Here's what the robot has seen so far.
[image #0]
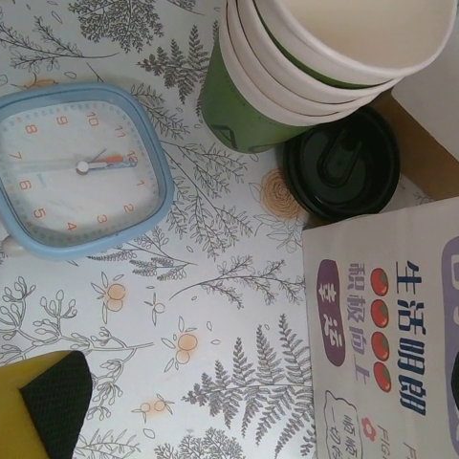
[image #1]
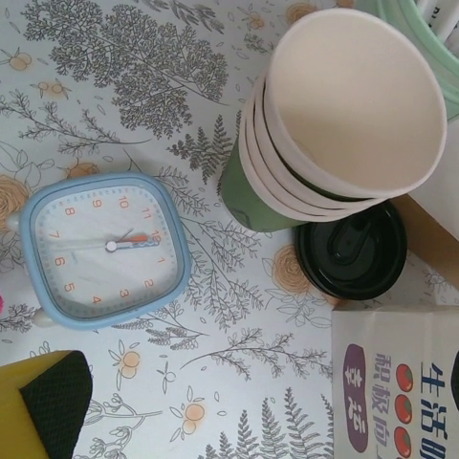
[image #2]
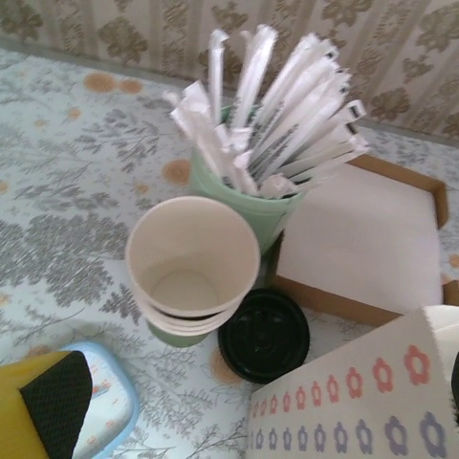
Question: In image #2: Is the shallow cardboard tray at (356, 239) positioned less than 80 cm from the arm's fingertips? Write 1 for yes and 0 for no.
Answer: 1

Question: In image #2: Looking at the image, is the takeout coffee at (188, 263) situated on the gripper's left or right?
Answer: Easy: left.

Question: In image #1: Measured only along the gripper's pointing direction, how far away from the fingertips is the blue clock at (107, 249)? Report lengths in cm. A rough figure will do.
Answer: Estimated 13 cm.

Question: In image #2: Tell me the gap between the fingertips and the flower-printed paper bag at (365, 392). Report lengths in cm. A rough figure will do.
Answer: Estimated at 10 cm.

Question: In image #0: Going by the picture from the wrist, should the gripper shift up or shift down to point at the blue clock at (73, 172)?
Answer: I'd say up.

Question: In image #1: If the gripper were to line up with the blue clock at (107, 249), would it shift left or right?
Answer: Left, no doubt.

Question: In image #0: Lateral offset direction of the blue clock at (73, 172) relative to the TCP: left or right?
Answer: Left!

